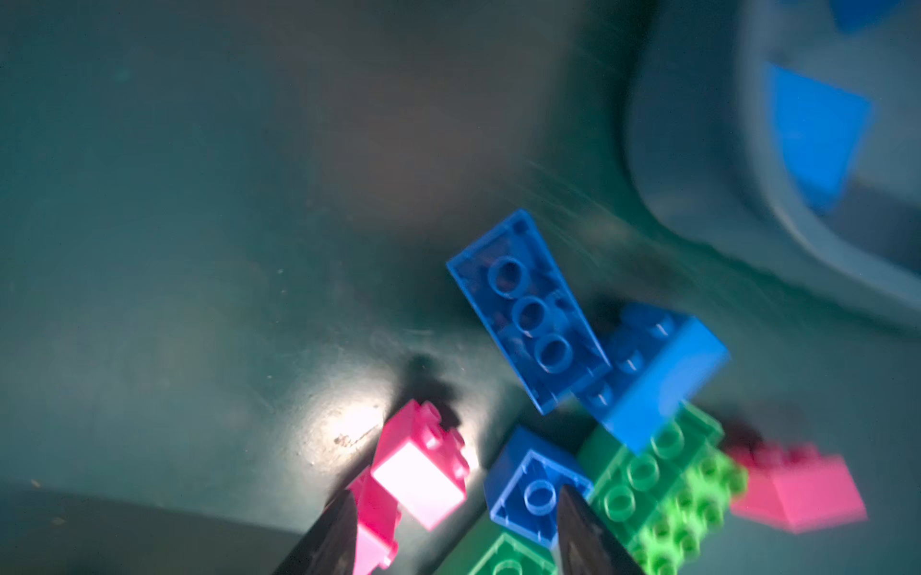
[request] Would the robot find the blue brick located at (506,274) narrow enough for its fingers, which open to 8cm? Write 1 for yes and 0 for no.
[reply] 1
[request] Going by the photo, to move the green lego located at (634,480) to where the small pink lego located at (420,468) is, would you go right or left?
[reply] left
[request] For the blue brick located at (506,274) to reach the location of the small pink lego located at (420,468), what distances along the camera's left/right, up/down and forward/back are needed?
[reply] left: 3cm, down: 7cm, back: 0cm
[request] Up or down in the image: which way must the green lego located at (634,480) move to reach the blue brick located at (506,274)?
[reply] up
